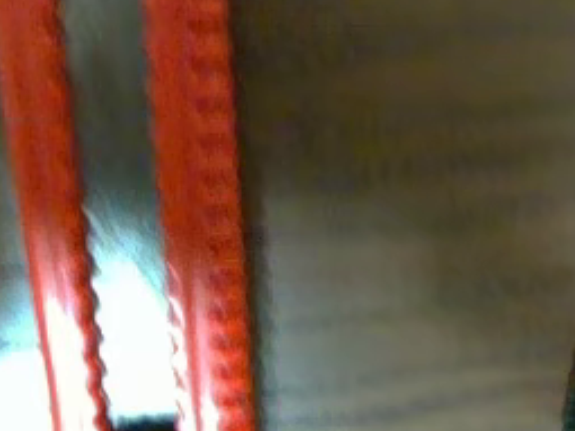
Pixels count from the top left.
point [542, 278]–point [136, 285] distance (centimetres) = 5.2
point [542, 278] depth (from camera) (centimetres) = 9.8
range to point [316, 199] (centimetres) = 9.1
dist point [454, 425] to point [59, 260] (centimetres) = 5.9
nearer of point [488, 46] and point [454, 425] = point [488, 46]
